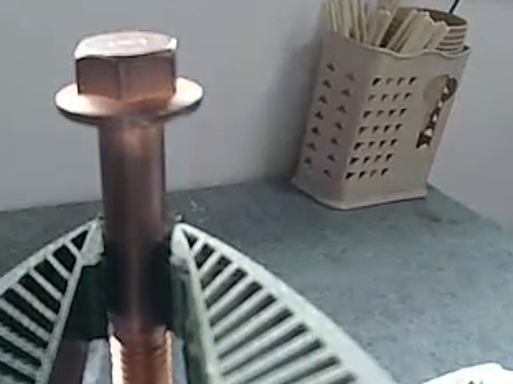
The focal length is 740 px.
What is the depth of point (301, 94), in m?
0.730
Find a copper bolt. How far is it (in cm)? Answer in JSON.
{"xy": [126, 91], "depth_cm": 11.1}
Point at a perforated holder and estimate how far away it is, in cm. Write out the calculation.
Position in the image: (380, 107)
Edges: (363, 204), (394, 53)
Size in pixels = sqrt((394 - 363)**2 + (204 - 53)**2) = 154 px
True size ~ 15.8 cm
Depth = focal length * true size / size in pixels = 740 * 15.8 / 154 = 75.9 cm
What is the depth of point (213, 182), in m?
0.710
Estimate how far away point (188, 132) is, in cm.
66.7
